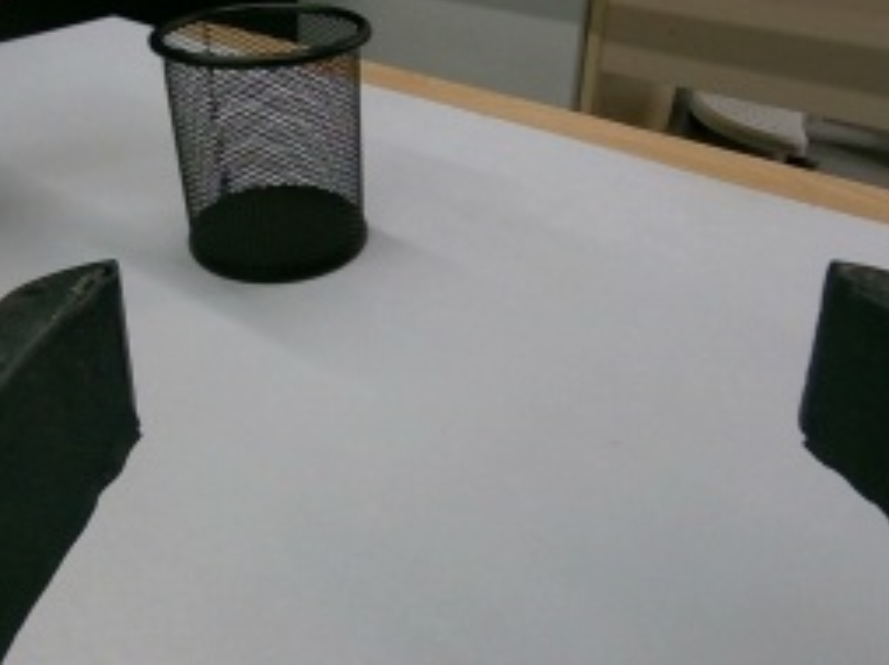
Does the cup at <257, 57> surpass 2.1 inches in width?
Yes.
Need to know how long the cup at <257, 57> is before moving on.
5.0 inches.
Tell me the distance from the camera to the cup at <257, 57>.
10.8 inches.
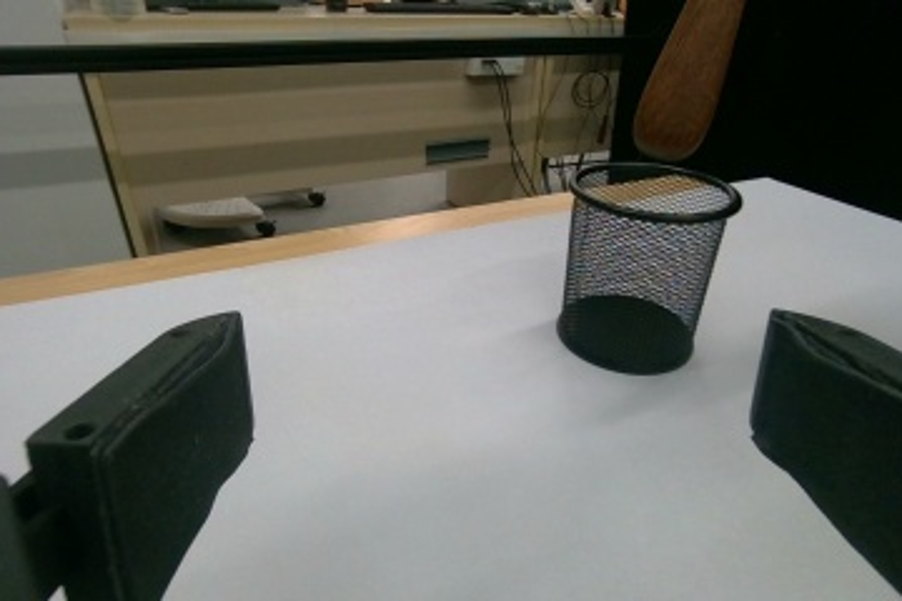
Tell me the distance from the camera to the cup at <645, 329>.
11.7 inches.
